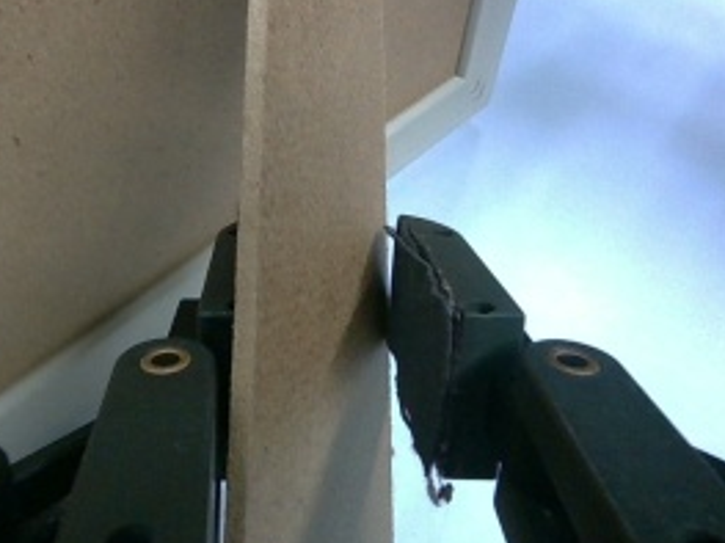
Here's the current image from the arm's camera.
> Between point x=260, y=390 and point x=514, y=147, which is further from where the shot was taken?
point x=514, y=147
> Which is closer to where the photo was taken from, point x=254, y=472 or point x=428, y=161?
point x=254, y=472
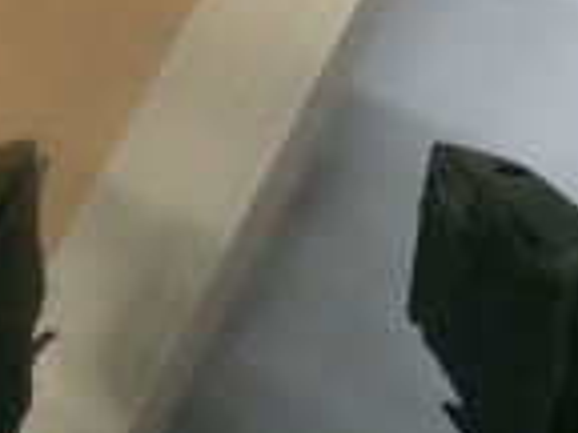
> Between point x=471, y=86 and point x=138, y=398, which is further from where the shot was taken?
point x=471, y=86
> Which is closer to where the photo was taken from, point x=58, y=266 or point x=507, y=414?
point x=507, y=414
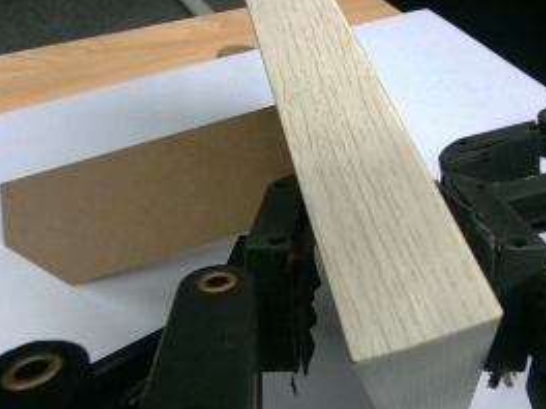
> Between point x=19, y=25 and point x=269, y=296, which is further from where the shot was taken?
point x=19, y=25
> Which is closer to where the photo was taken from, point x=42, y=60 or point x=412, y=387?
point x=412, y=387
